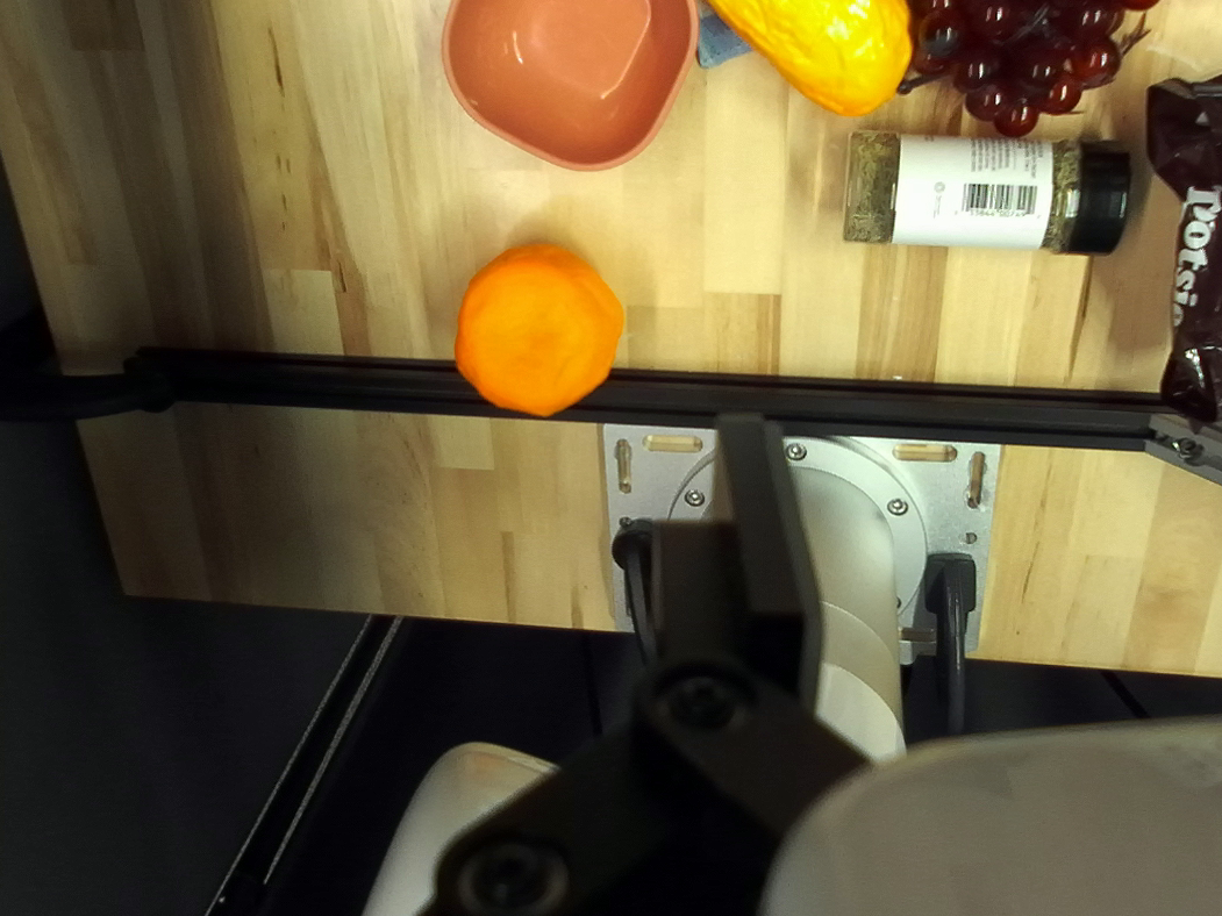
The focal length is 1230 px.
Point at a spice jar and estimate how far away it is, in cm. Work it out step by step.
Pixel: (944, 192)
Edges: (846, 186), (1128, 200)
Span in pixels = √((1128 - 846)² + (200 - 186)²) = 282 px
Actual span ≈ 10.6 cm
Distance = focal length × actual span / span in pixels = 1230 × 10.6 / 282 = 46.2 cm
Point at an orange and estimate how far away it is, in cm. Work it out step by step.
Pixel: (542, 309)
Edges: (476, 386), (597, 273)
Span in pixels = √((597 - 476)² + (386 - 273)²) = 166 px
Actual span ≈ 7.1 cm
Distance = focal length × actual span / span in pixels = 1230 × 7.1 / 166 = 52.6 cm
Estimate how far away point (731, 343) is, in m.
0.570
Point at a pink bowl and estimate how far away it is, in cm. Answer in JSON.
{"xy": [572, 26], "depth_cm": 49.7}
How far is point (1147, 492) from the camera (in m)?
0.573
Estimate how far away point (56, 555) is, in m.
0.683
